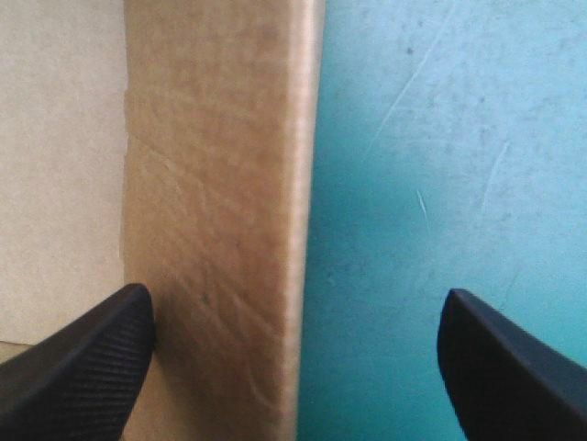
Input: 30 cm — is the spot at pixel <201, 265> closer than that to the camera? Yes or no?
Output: yes
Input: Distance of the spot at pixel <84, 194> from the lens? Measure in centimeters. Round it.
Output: 18
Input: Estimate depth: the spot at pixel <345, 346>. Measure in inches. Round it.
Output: 8
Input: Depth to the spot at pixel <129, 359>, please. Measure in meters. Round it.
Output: 0.11
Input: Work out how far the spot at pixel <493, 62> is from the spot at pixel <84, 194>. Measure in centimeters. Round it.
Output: 16
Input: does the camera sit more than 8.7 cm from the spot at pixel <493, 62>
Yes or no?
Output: yes
